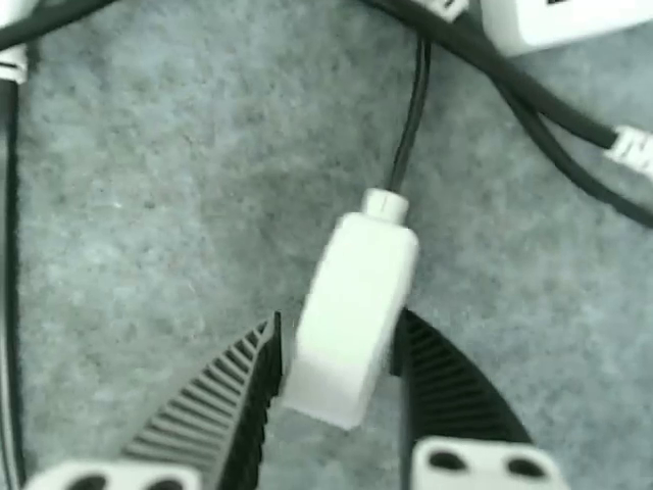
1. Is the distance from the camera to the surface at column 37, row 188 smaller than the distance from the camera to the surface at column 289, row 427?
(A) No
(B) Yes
B
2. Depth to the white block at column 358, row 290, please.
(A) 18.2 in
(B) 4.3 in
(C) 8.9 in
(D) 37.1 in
B
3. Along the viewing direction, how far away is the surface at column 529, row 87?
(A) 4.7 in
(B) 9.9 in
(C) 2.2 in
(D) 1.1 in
A
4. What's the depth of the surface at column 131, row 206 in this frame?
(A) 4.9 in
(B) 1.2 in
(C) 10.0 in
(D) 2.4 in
A
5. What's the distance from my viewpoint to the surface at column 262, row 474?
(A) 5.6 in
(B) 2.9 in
A
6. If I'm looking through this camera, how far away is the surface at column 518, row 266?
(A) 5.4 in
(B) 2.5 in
A
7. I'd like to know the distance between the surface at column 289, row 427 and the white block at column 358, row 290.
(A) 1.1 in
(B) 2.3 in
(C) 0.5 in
B
